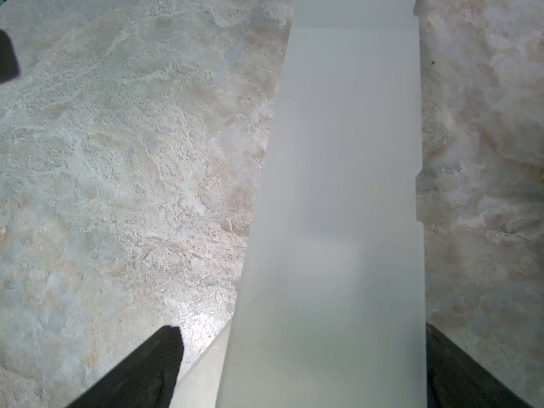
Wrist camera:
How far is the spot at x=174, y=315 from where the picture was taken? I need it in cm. 15.3
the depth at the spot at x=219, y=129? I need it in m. 0.167
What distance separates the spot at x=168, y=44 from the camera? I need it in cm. 18.8
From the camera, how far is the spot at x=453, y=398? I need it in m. 0.073
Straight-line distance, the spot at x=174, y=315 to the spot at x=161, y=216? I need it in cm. 5.8
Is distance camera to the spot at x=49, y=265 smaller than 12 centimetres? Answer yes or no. No
